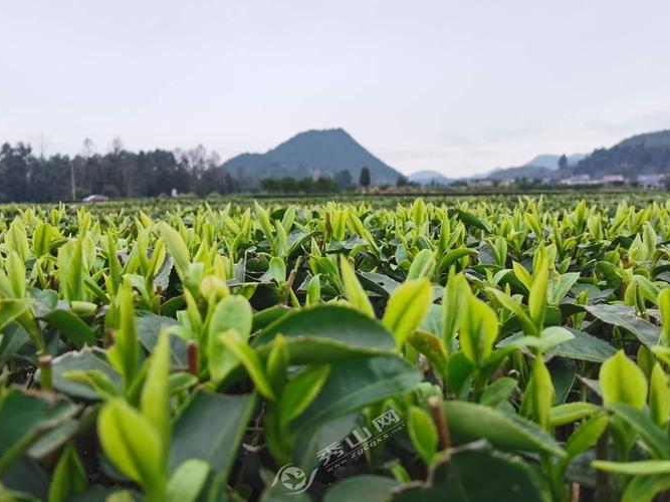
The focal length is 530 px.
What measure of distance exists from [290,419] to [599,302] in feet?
3.63

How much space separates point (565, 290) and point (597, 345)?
10.6 inches

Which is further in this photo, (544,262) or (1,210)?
(1,210)

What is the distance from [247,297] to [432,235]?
1.25 m

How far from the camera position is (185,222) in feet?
10.6

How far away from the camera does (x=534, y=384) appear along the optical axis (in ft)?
2.48

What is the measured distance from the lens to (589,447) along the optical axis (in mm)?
765

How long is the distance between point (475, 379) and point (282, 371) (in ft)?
1.12

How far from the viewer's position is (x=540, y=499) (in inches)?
23.1

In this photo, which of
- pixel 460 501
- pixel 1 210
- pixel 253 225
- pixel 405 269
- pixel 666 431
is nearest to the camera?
pixel 460 501

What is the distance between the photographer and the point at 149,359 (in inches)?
26.6

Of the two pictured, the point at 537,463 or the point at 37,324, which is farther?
the point at 37,324

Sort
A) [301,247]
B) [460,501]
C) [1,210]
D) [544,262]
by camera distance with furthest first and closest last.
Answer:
[1,210] → [301,247] → [544,262] → [460,501]

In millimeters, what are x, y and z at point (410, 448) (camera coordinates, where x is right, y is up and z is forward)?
(108, -285, 770)

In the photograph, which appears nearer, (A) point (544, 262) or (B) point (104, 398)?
(B) point (104, 398)

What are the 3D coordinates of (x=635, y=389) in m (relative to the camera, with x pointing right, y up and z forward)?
(0.40, -0.19, 0.73)

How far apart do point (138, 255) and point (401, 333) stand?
30.4 inches

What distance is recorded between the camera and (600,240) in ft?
7.10

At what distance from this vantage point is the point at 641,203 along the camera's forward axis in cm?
1013

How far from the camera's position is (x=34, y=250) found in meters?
1.57

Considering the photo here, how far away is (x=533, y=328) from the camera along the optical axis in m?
0.89

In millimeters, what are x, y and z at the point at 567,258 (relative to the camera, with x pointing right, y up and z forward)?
(806, -26, 1887)

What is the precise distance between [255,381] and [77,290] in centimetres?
57
